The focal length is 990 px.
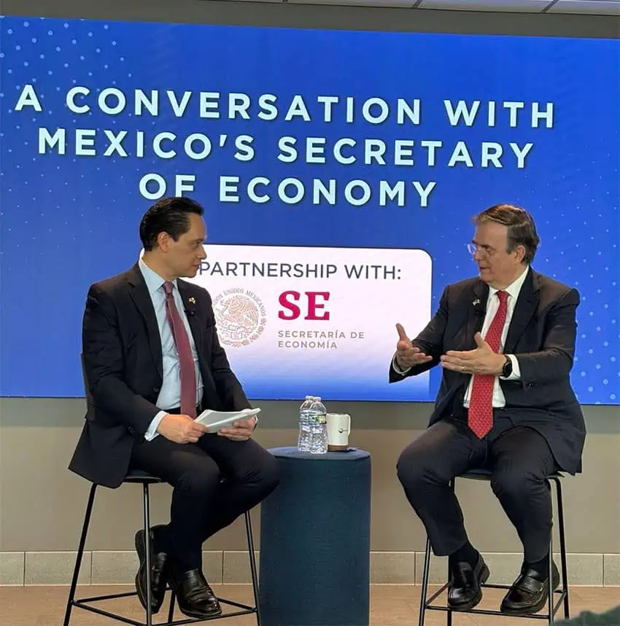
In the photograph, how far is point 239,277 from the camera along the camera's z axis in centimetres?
439

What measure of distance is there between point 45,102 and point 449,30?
1.85 m

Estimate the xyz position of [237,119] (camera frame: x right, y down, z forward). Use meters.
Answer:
(-0.33, -0.87, 4.42)

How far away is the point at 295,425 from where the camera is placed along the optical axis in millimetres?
4434

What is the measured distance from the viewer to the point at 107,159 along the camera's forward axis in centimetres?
438

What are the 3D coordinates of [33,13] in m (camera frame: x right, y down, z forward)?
(-1.22, -1.32, 4.34)

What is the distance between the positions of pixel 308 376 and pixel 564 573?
4.79 feet

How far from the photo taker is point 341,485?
11.7 feet

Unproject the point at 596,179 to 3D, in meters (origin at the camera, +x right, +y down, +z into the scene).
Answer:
(1.31, -0.61, 4.51)

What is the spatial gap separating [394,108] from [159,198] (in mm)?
1137

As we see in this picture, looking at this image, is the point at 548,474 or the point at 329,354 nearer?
the point at 548,474

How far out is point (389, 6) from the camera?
14.6ft

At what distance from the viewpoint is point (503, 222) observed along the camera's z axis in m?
3.69

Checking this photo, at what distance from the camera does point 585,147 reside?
14.8ft

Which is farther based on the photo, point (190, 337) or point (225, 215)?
point (225, 215)

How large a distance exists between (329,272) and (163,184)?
84 centimetres

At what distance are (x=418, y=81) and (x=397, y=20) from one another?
297 millimetres

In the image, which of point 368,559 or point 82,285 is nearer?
point 368,559

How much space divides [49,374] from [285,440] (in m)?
1.08

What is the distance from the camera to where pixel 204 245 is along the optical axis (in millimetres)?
4395

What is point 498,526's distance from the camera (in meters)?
4.54
